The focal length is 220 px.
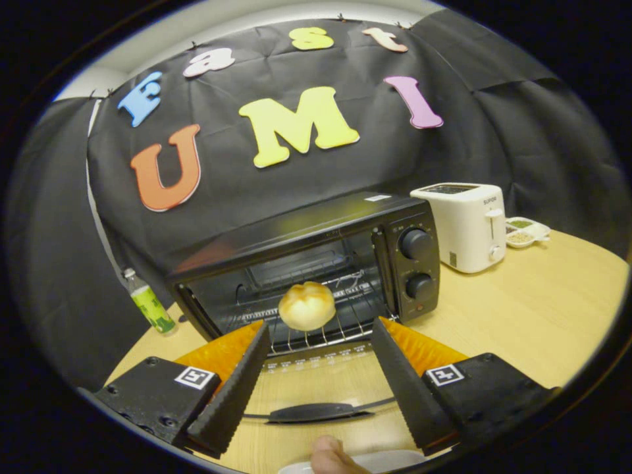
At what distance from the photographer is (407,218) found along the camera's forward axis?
21.1 cm

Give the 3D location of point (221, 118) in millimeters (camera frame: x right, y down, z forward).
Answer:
(-323, -467, 578)

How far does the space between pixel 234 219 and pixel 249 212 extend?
52 millimetres

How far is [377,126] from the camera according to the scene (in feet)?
1.960

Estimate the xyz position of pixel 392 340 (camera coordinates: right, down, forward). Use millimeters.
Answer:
(44, 67, 104)

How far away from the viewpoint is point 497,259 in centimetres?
29.2

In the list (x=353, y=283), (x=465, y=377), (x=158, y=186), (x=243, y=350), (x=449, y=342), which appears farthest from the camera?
(x=158, y=186)

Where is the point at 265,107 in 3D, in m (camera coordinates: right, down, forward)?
(-0.171, -0.502, 0.587)

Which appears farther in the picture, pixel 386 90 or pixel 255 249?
pixel 386 90

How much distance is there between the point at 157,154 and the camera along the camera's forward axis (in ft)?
1.848

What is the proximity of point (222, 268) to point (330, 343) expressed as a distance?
0.170 m

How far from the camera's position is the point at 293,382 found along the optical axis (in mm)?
215

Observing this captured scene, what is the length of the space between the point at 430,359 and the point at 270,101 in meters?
0.818

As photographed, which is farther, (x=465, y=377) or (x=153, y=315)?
(x=153, y=315)

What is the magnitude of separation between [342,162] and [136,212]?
74.5 cm

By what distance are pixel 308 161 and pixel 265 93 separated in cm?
36.0

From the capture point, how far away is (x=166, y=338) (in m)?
0.374

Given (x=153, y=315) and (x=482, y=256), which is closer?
(x=482, y=256)

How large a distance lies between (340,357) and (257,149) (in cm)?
64.4

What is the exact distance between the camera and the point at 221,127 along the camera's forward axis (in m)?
0.581

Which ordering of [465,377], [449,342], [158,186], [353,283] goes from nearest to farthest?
[465,377]
[449,342]
[353,283]
[158,186]

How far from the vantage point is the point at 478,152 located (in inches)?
24.77

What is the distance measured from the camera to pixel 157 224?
0.590 m
